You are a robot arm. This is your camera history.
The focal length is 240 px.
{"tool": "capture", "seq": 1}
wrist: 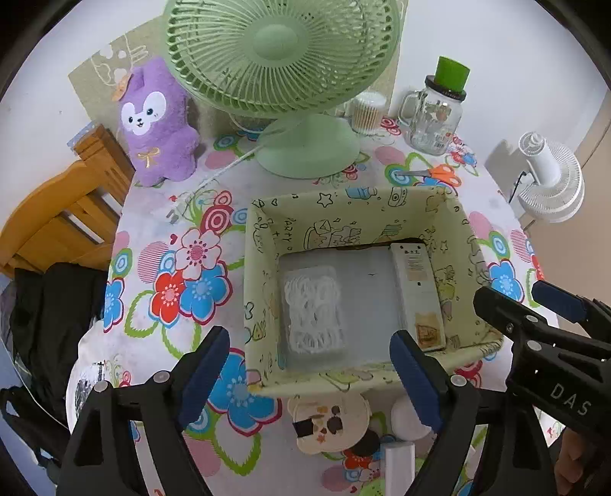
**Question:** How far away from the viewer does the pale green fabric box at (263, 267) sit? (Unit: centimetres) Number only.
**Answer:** 18.6

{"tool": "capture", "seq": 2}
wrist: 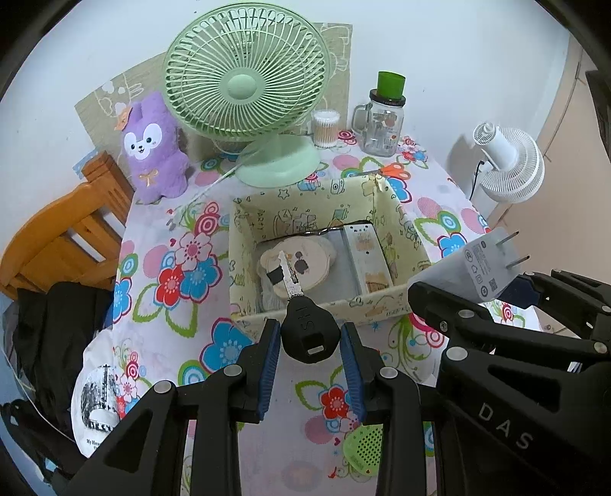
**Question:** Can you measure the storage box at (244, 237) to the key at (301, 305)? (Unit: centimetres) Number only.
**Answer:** 16.4

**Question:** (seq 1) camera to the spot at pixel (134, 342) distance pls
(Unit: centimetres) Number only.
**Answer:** 23.6

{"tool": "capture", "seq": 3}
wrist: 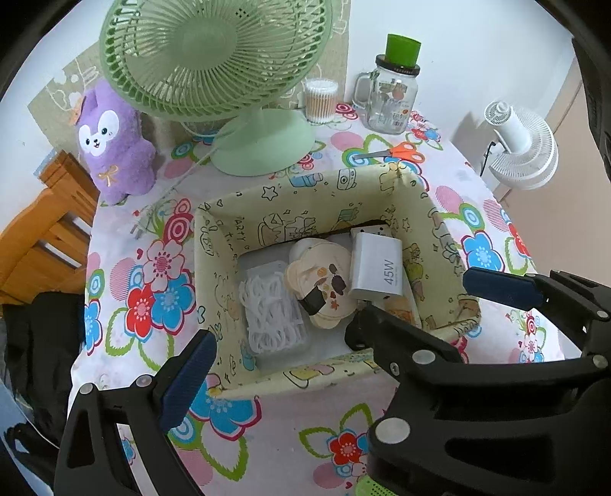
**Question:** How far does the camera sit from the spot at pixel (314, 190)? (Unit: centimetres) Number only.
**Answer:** 19.5

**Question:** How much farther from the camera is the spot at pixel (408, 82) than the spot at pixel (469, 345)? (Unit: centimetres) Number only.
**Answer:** 3.7

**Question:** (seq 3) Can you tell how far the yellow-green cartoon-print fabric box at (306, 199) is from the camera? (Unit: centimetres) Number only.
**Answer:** 20.1

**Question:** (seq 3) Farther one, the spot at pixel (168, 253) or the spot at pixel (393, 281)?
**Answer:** spot at pixel (168, 253)

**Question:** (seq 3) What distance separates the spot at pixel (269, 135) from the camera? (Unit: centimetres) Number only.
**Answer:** 32.4

